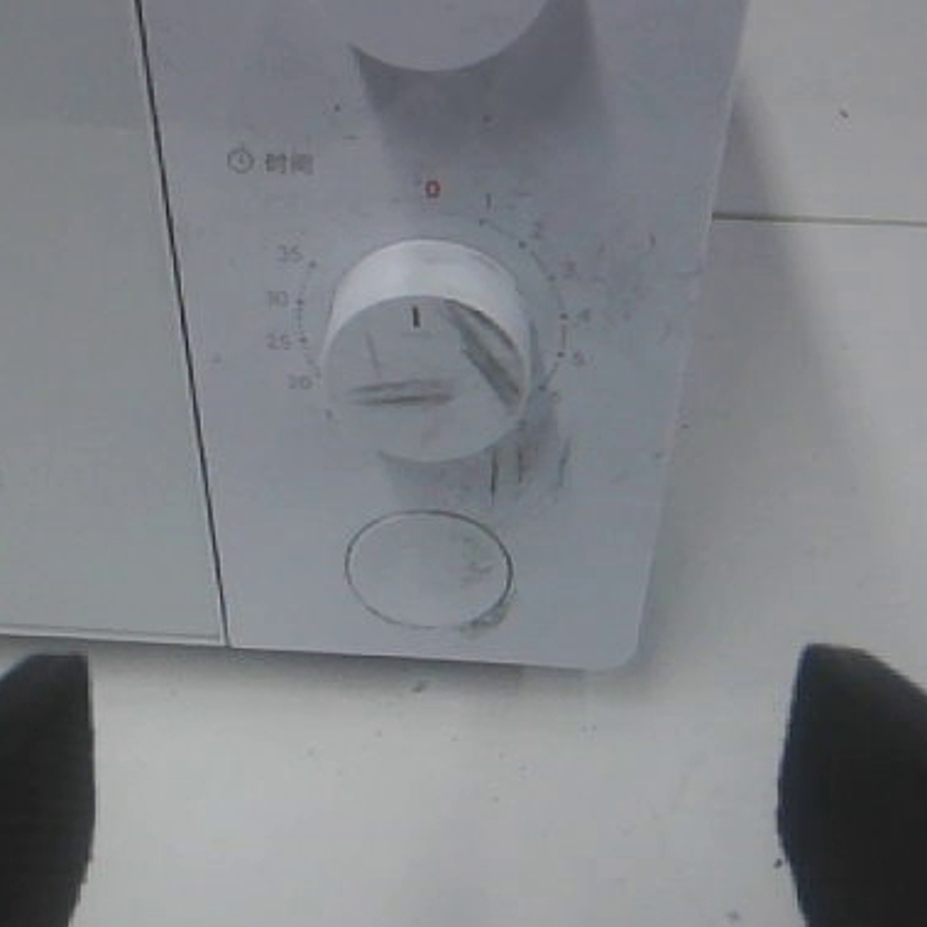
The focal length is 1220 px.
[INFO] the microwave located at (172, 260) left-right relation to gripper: left
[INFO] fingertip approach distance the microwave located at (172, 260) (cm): 11.5
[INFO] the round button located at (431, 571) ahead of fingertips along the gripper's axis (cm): 13.2
